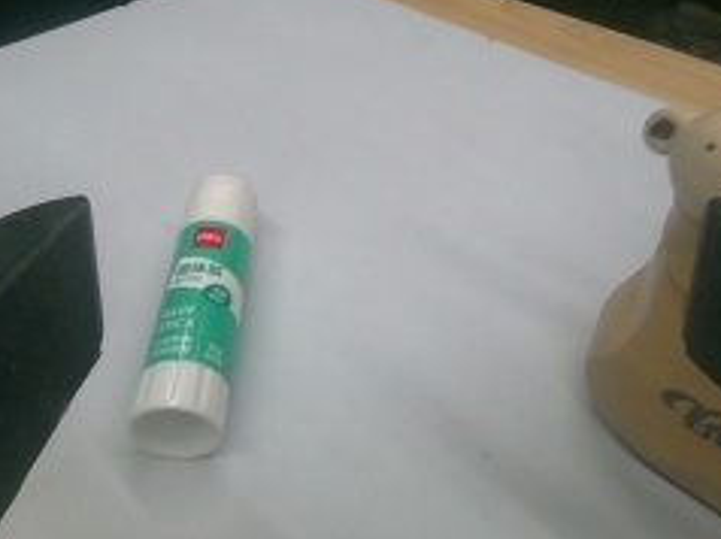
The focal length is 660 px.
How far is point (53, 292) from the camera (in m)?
0.07
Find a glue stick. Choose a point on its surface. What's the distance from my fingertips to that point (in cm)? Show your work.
Where the fingertips would meet: pixel (371, 220), depth ≈ 11.2 cm
Glue stick: pixel (192, 310), depth ≈ 19.0 cm
Forward = object depth - fingertip depth = 19.0 - 11.2 = 7.8 cm
Right of the fingertips ≈ -4.6 cm
Down from the fingertips ≈ 3.1 cm
Distance = √(forward² + right² + down²) = √(7.8² + (-4.6)² + 3.1²) = 9.6 cm
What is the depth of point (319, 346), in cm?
20.9
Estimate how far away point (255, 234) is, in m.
0.25
